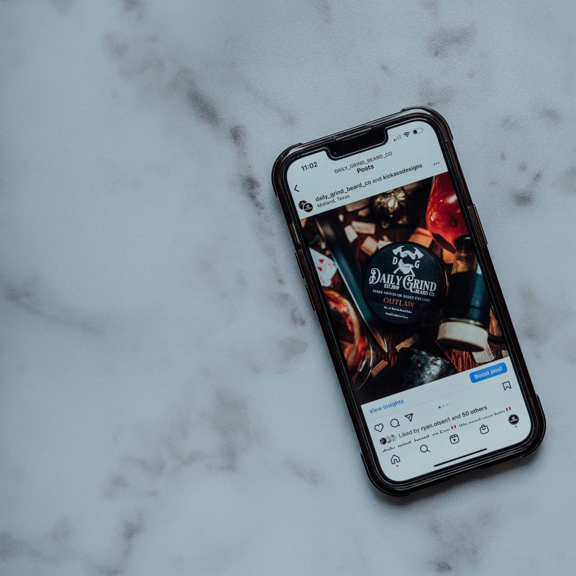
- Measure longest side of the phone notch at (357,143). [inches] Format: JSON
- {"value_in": 1.0}
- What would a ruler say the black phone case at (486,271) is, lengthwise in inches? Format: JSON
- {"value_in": 5.9}
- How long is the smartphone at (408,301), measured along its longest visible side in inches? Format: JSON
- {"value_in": 5.9}
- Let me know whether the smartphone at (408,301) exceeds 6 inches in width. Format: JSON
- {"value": false}
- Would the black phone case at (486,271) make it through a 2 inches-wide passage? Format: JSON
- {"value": false}
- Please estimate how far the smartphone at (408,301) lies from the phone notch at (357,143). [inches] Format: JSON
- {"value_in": 2.7}
